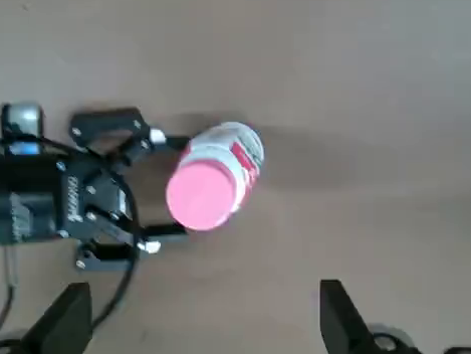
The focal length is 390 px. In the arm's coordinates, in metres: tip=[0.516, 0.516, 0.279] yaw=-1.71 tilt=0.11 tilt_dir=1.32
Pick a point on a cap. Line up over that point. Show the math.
Cap: at (200, 194)
Where the gripper would land: (251, 173)
Gap right in the picture ~ -0.016 m
Gap up in the picture ~ 0.021 m (measured in the arm's xy plane; from this camera angle, the point appears below the landing spot)
Picture right, in the arm's axes = (cos(yaw), sin(yaw)) = (cos(-1.71), sin(-1.71)) = (-0.139, -0.990)
Picture up, in the arm's axes = (-sin(yaw), cos(yaw)) = (0.990, -0.139)
Move = gap right * picture right + gap up * picture up = -0.016 * (-0.139, -0.990) + 0.021 * (0.990, -0.139) = (0.023, 0.013) m
Goal = tip + move = (0.516, 0.516) + (0.023, 0.013) = (0.539, 0.529) m
Distance to move = sqrt(0.023**2 + 0.013**2) = 0.026 m
Lined up before the move (within 0.02 m)? 0.026 >= 0.02, so no
